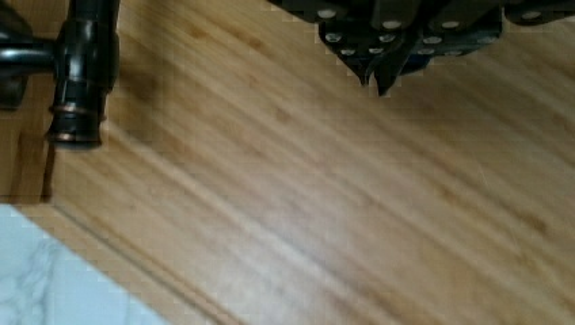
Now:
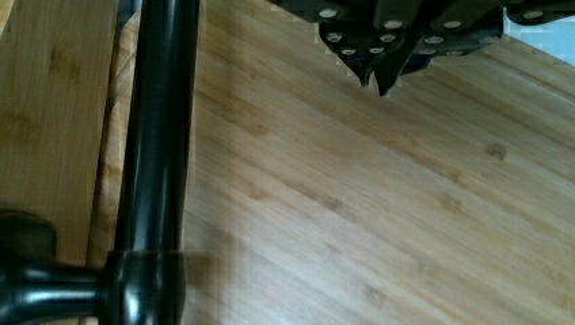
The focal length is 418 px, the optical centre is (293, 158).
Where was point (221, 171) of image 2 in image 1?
[169, 14]
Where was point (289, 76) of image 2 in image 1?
out of view
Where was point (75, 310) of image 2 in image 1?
[37, 63]
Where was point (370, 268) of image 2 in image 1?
[282, 95]
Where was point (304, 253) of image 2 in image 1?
[231, 81]
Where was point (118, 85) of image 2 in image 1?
out of view
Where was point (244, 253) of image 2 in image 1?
[184, 79]
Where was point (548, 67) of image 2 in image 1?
out of view
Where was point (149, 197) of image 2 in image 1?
out of view
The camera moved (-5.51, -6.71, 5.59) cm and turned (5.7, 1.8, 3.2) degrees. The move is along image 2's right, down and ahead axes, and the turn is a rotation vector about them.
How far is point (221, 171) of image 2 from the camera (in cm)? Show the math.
In image 1: (169, 14)
Lens distortion: small
Without the rotation = (169, 14) rotated by (-5.7, -1.8, -3.2) degrees = (152, 65)
Parallax in y = 65 − 171 = -106 px
Pixels from centre = 65 − 158 = -93 px
Depth = (focal length × move down − pixels from centre × move ahead) / parallax = (418 × (-6.71) − (-93) × 5.59) / (-106) = (-2804.78 − (-519.87)) / (-106) = -2284.91 / (-106) = 21.6 cm
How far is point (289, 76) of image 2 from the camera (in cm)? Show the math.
In image 1: out of view, so can't triangulate
Depth ≈ 22.8 cm
